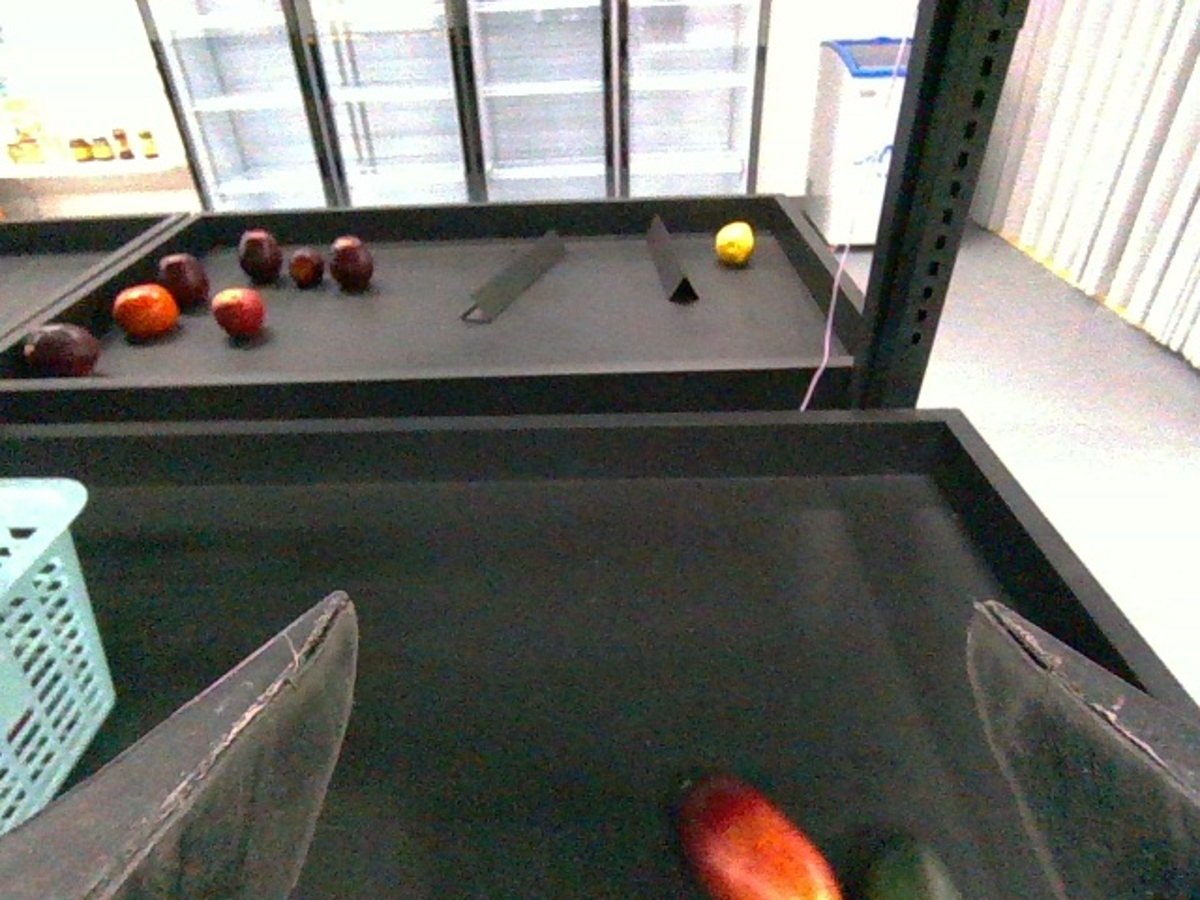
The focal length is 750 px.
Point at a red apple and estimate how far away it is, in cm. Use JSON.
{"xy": [239, 310], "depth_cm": 113.9}
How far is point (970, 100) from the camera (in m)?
0.639
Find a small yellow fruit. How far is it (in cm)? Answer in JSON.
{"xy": [735, 239], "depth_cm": 132.1}
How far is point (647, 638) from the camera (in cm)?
62.7
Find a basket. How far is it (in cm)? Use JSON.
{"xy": [57, 683], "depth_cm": 49.9}
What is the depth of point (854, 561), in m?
0.704
